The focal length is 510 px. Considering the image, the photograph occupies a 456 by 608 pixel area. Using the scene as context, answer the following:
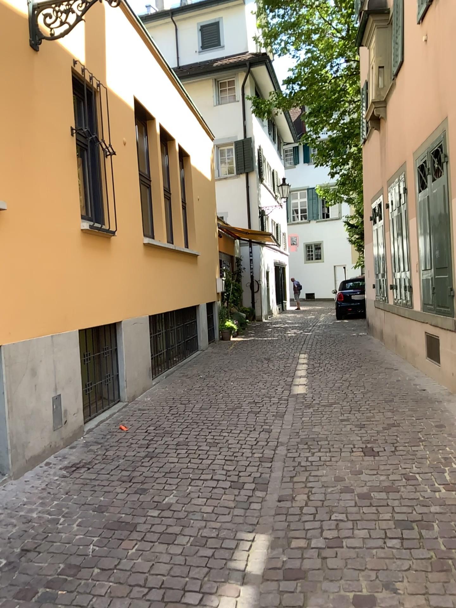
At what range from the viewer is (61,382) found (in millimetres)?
4613

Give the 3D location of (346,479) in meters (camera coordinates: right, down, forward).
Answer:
(0.84, 1.26, 3.59)

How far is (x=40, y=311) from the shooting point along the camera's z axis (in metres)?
4.31

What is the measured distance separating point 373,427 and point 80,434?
276cm

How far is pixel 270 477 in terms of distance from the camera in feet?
12.3

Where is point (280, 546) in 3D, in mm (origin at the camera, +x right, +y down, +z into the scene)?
(283, 1348, 2793)

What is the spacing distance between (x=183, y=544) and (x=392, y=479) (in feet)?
5.09

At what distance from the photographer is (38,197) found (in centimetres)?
436

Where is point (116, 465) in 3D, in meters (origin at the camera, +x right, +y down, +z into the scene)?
(-0.90, 1.31, 4.07)

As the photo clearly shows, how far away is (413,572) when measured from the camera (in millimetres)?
2455

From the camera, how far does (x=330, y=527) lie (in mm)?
2941

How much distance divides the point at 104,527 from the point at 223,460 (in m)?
1.28

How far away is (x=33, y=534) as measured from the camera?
3.00 m

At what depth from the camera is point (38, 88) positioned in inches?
176

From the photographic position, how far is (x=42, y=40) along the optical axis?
14.8 ft

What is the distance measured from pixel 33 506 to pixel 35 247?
207 cm
